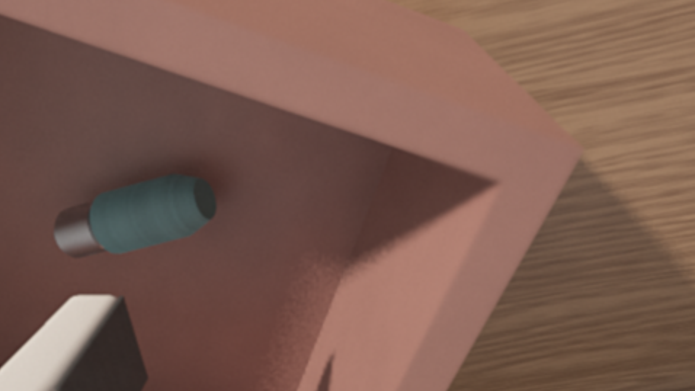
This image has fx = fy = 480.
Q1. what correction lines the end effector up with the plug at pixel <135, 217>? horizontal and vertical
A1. left 7.1 cm, then up 0.3 cm

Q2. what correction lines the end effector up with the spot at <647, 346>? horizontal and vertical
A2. right 8.4 cm, then down 6.2 cm

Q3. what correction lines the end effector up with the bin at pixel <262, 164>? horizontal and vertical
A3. left 4.2 cm, then up 0.9 cm

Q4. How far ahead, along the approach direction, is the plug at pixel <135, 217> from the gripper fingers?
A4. 3.9 cm

